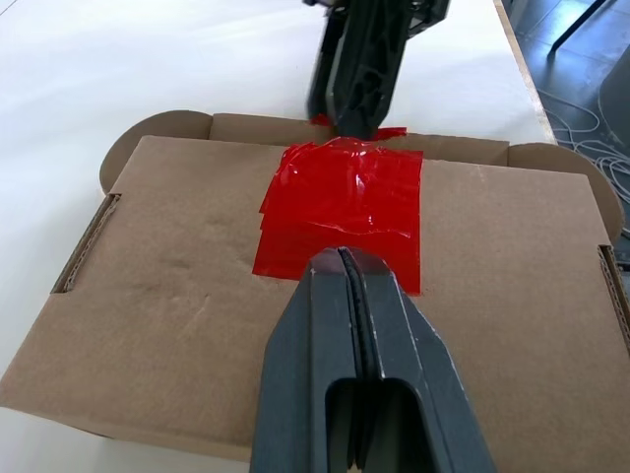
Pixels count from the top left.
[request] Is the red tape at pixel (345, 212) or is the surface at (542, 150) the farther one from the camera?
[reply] the surface at (542, 150)
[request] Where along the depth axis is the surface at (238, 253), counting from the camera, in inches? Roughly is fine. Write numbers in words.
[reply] four inches
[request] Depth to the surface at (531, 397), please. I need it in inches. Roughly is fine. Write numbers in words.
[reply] three inches
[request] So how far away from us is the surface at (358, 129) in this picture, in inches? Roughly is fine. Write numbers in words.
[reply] six inches
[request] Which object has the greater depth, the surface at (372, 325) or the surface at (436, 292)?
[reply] the surface at (436, 292)
